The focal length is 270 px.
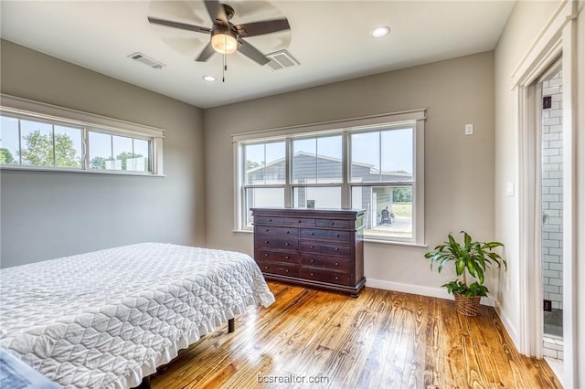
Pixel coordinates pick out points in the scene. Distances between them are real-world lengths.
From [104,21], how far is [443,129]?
3509mm

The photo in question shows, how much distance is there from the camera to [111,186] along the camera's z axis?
340 cm

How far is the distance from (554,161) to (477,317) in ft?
5.24

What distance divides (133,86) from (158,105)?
0.40 m

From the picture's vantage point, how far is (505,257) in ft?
7.95

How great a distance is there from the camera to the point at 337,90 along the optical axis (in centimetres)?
362

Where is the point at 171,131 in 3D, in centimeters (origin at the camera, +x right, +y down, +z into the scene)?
(-190, -100, 420)

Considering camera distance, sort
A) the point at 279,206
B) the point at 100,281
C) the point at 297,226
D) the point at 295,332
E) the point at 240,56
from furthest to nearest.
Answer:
the point at 279,206 > the point at 297,226 > the point at 240,56 > the point at 295,332 > the point at 100,281

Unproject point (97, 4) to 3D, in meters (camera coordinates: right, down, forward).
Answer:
(-1.52, -1.49, 2.08)

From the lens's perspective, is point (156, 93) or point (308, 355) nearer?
point (308, 355)

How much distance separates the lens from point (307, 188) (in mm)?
3992

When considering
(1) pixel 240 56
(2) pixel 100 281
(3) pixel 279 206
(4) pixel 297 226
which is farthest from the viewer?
(3) pixel 279 206

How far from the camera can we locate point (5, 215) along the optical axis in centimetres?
254

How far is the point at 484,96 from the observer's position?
2.86m

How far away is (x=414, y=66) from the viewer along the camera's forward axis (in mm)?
3158

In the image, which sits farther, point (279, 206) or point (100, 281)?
point (279, 206)

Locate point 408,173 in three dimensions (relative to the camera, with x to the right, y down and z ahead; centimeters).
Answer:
(143, -25, 330)

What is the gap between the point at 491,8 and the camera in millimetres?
2170

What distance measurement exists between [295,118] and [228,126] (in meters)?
1.29

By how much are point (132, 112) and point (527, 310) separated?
4.69 m

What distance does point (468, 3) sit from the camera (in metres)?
2.11

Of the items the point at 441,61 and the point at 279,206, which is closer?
the point at 441,61

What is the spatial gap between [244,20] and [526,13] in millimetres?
2085
